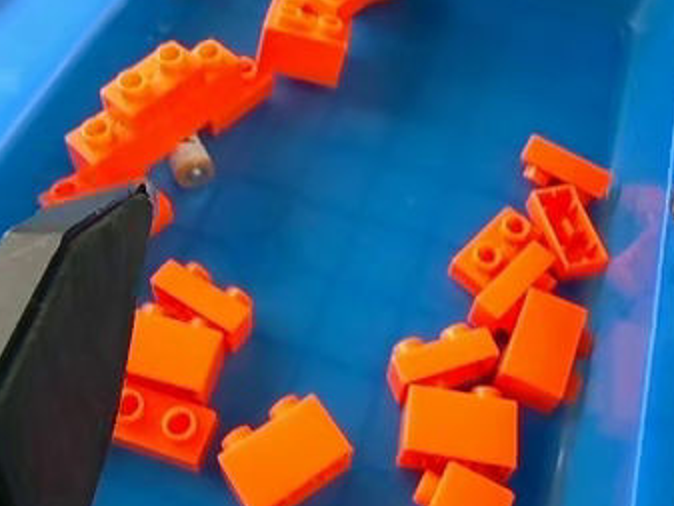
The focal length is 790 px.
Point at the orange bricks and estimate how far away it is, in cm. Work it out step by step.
Pixel: (463, 429)
Endpoints: (403, 426), (518, 438)
Apparent span = sqrt((518 - 403)^2 + (438 - 426)^2) = 116 px
Actual span ≈ 3.0 cm
Depth = focal length * actual span / apparent span = 790 * 3.0 / 116 = 20.4 cm
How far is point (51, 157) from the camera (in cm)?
26.4
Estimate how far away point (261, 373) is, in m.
0.222
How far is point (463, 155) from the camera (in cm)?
27.4
